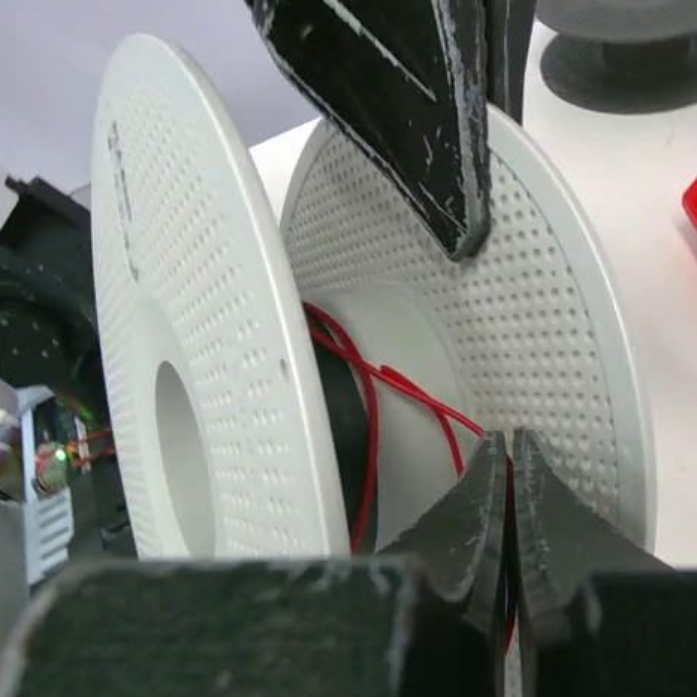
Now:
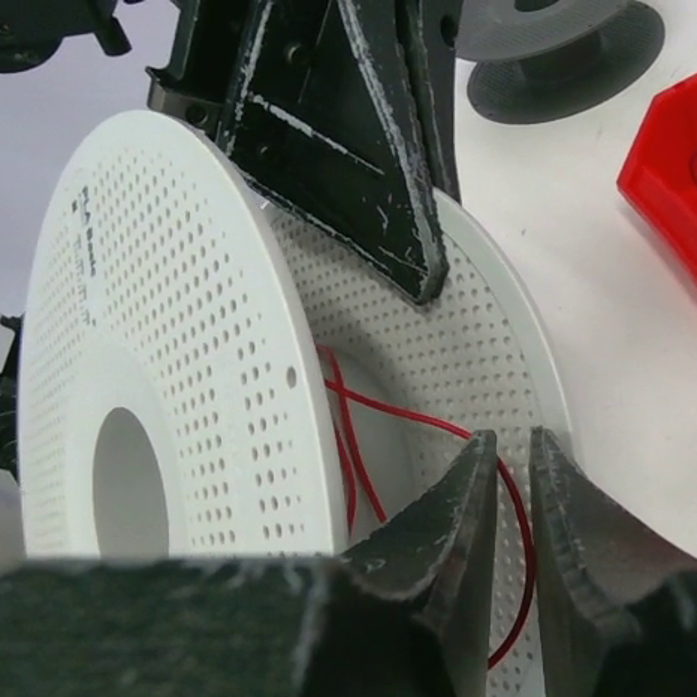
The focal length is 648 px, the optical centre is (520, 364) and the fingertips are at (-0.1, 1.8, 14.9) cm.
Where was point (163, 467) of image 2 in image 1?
[201, 433]
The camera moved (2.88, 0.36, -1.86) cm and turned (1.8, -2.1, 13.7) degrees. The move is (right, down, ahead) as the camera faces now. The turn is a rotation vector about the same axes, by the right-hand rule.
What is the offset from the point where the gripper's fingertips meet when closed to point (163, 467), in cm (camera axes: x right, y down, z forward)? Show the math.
Same point in image 1: (201, 433)
Lens distortion: small
Without the rotation = (201, 433) rotated by (-1.8, 2.1, -13.7) degrees = (255, 522)
Disparity in x = 255 - 163 = 92 px
Pixels from centre = 255 - 520 = -265 px
Depth = (focal length · move right - pixels from centre · move ahead) / disparity = (648 · 2.88 - (-265) · (-1.86)) / 92 = (1866.24 - 492.9) / 92 = 1373.34 / 92 = 14.9 cm
Right of the camera = (x - centre x) · depth / focal length = (163 - 520) · 14.9 / 648 = -8.2 cm
Down from the camera = (y - centre y) · depth / focal length = (467 - 364) · 14.9 / 648 = 2.4 cm
Offset = (right, down, depth) - fingertips = (-8.2, 2.4, 14.9) - (-0.1, 1.8, 14.9) = (-8.1, 0.6, 0.0) cm
Between the fingers? no
